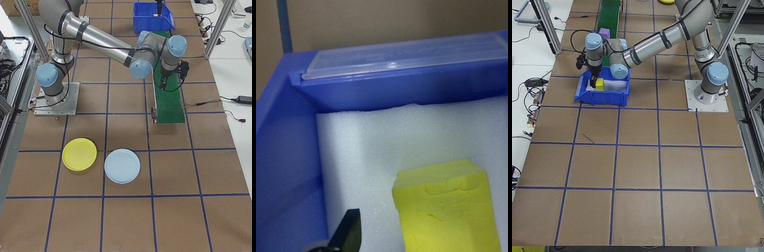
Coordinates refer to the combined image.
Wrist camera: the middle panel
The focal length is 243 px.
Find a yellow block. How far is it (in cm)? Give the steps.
Pixel: (447, 207)
Opposite edges: (399, 220), (491, 203)
Span in pixels = sqrt((491 - 399)**2 + (220 - 203)**2) = 94 px
Real span ~ 5.9 cm
Distance = focal length * real span / span in pixels = 243 * 5.9 / 94 = 15.3 cm
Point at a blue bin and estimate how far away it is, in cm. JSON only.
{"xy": [407, 84], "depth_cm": 18.7}
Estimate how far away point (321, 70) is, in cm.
17.6
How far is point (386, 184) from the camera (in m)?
0.213
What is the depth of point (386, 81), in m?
0.181
